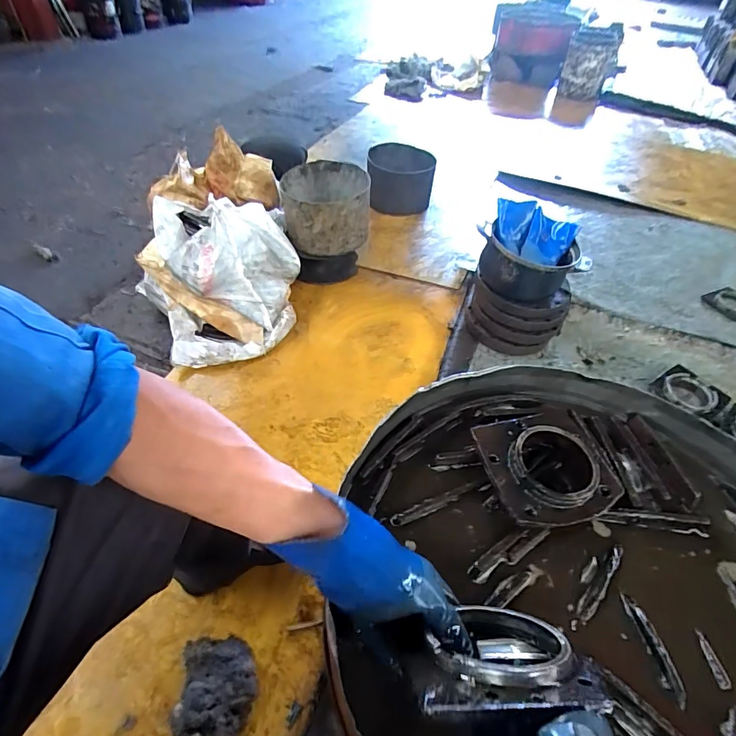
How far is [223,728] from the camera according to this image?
63.3 cm

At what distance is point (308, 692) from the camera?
69.8 cm

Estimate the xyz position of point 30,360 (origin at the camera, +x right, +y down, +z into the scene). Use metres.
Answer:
(-0.217, -0.005, 0.271)

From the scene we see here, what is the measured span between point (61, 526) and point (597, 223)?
2.070 meters

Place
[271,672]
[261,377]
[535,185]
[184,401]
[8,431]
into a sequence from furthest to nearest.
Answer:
[535,185] > [261,377] > [271,672] > [184,401] > [8,431]

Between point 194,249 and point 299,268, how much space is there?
1.072 ft

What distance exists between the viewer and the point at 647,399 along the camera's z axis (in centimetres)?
65.1

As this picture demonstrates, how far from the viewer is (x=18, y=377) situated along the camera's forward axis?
264mm

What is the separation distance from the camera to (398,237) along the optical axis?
5.664ft

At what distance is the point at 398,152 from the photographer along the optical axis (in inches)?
71.90

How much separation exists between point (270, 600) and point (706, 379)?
1240 millimetres

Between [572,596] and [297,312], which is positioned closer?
[572,596]

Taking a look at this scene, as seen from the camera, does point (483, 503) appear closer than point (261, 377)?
Yes

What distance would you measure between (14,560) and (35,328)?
22.0cm

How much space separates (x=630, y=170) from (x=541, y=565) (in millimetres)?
2415

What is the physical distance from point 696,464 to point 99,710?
38.71 inches

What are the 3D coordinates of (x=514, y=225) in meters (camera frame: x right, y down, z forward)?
(0.388, -0.378, 1.179)

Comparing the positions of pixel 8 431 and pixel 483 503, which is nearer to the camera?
pixel 8 431

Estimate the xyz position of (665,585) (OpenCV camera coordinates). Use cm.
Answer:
(34.1, 25.1, 50.0)

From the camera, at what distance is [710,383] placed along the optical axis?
1195 mm

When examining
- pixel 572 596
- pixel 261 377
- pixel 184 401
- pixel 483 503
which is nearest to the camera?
pixel 184 401

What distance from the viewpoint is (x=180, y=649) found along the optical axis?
28.60 inches

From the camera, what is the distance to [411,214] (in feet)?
6.189
